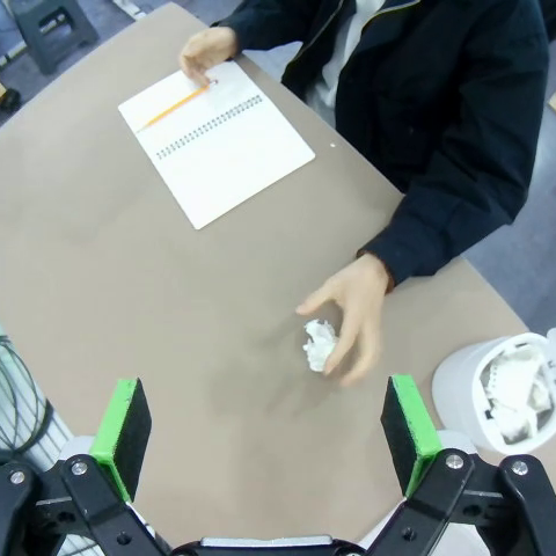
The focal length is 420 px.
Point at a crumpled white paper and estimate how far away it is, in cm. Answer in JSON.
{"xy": [320, 344], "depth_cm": 53.2}
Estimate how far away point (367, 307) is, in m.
0.49
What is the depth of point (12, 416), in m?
0.64
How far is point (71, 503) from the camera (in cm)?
7.8
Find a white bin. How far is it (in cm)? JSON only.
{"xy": [511, 400], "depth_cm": 43.2}
